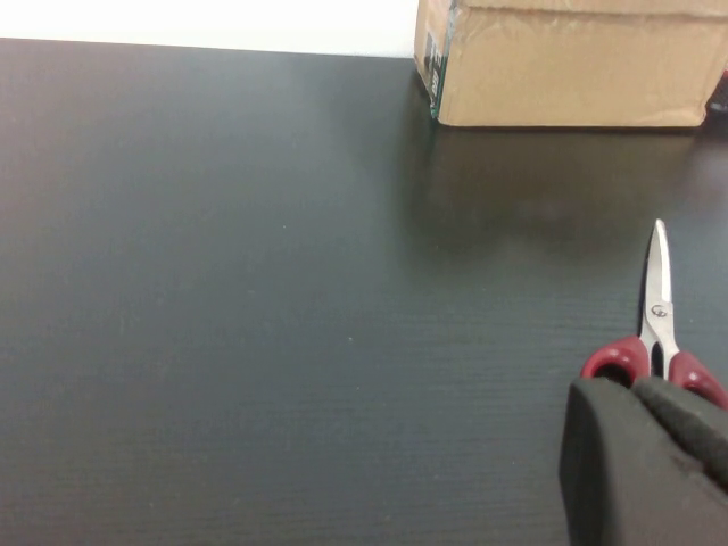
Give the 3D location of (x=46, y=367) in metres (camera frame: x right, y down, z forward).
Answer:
(-0.137, 0.038, 0.304)

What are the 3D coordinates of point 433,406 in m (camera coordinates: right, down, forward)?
(0.032, 0.054, 0.295)

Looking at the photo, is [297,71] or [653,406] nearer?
[653,406]

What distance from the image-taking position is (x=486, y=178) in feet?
1.447

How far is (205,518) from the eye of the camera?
0.252 m

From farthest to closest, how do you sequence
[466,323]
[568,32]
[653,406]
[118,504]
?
1. [568,32]
2. [466,323]
3. [118,504]
4. [653,406]

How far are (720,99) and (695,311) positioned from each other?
0.868 feet

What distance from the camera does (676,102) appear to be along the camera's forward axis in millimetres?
486

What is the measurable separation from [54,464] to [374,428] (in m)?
0.126

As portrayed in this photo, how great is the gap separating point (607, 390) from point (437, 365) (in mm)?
204

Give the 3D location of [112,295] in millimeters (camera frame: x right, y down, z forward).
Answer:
(-122, 6, 341)

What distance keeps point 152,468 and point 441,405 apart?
12.0cm

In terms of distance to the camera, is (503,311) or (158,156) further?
(158,156)

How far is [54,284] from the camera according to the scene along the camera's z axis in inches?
13.61

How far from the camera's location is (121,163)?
437 millimetres

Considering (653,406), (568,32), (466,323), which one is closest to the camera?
(653,406)

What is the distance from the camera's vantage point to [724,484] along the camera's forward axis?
0.273 feet

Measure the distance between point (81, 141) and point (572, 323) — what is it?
1.088ft

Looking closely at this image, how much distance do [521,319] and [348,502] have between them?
0.133 meters

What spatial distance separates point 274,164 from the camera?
44.4cm

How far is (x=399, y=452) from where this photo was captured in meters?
0.277

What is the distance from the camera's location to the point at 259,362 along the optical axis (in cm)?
31.1

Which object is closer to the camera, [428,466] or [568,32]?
[428,466]
